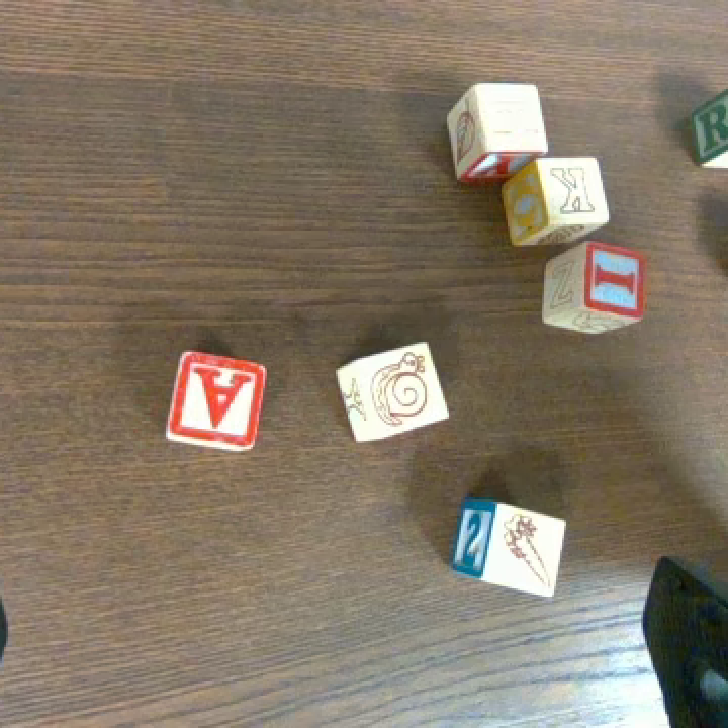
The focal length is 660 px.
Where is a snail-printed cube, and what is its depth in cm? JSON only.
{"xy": [389, 383], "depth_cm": 24.4}
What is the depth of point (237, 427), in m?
0.228
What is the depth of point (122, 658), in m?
0.235
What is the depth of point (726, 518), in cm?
30.9
